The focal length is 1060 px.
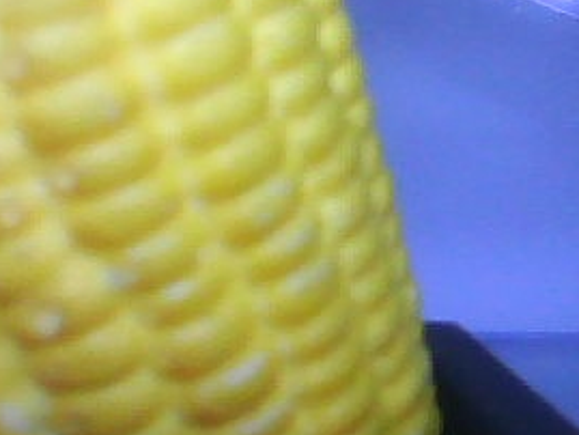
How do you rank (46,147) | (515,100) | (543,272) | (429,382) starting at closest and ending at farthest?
(46,147)
(429,382)
(515,100)
(543,272)

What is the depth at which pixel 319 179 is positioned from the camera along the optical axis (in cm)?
8.2

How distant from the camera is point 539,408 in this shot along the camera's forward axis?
0.098 m

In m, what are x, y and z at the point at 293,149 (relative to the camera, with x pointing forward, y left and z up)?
(0.080, 0.000, 0.005)

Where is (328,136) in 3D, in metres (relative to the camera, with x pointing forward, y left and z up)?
(0.082, -0.003, 0.006)

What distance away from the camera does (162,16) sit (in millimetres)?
72

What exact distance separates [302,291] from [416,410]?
18mm

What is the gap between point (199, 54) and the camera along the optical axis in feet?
0.241

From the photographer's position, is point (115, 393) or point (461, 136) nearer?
point (115, 393)

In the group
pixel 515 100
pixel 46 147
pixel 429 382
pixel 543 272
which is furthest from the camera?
pixel 543 272

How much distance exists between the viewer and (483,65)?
0.876 meters

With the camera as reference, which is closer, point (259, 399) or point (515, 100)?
point (259, 399)

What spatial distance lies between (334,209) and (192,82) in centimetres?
1.7

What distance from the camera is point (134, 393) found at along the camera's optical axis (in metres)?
0.078

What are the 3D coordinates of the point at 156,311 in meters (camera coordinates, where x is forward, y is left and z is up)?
(0.077, 0.010, -0.007)

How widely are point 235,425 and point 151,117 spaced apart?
0.080ft

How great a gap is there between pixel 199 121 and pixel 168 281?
12mm

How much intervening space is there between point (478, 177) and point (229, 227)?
3.070ft

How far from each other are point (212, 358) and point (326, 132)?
0.019m

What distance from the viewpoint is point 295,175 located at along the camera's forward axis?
0.264 feet

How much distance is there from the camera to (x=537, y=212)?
1044 millimetres

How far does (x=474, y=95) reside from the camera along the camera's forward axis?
907 millimetres

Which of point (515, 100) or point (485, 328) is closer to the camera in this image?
point (515, 100)
